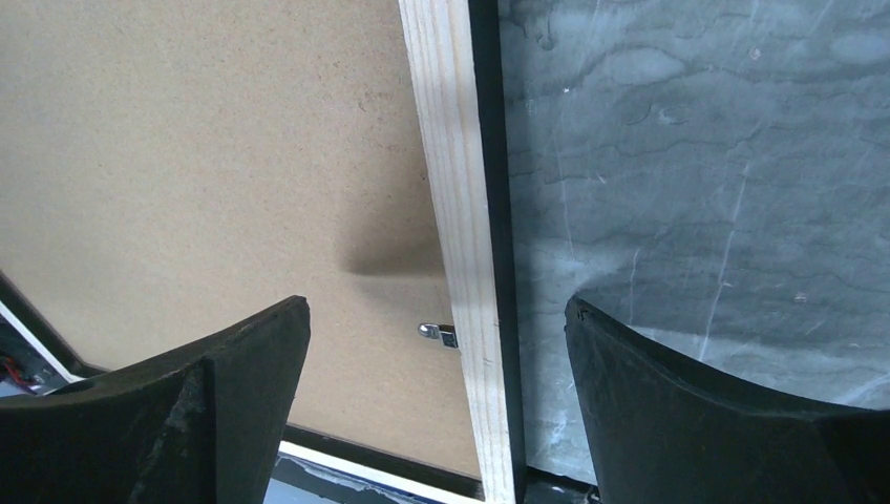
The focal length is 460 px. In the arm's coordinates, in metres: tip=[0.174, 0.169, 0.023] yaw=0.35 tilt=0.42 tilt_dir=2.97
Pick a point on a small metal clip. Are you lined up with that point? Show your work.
Small metal clip: at (433, 331)
Where the gripper would land: (443, 293)
Gap right in the picture ≈ -0.008 m
Gap up in the picture ≈ -0.031 m
Picture right, in the arm's axes = (cos(yaw), sin(yaw)) = (cos(0.35), sin(0.35)) = (0.939, 0.343)
Picture up, in the arm's axes = (-sin(yaw), cos(yaw)) = (-0.343, 0.939)
Move = gap right × picture right + gap up × picture up = -0.008 × (0.939, 0.343) + (-0.031) × (-0.343, 0.939) = (0.003, -0.032) m
Target = tip + move = (0.174, 0.169) + (0.003, -0.032) = (0.177, 0.137) m
Distance to move = √(0.003² + (-0.032)²) = 0.032 m
Lined up (within 0.02 m)? 0.032 ≥ 0.02, so no
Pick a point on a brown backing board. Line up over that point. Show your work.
Brown backing board: at (214, 189)
Where the gripper would land: (443, 293)
Gap right in the picture ≈ -0.102 m
Gap up in the picture ≈ 0.014 m
Picture right, in the arm's axes = (cos(yaw), sin(yaw)) = (cos(0.35), sin(0.35)) = (0.939, 0.343)
Picture up, in the arm's axes = (-sin(yaw), cos(yaw)) = (-0.343, 0.939)
Move = gap right × picture right + gap up × picture up = -0.102 × (0.939, 0.343) + 0.014 × (-0.343, 0.939) = (-0.101, -0.022) m
Target = tip + move = (0.174, 0.169) + (-0.101, -0.022) = (0.073, 0.147) m
Distance to move = √((-0.101)² + (-0.022)²) = 0.103 m
Lined up before moving (within 0.02 m)? 0.103 ≥ 0.02, so no
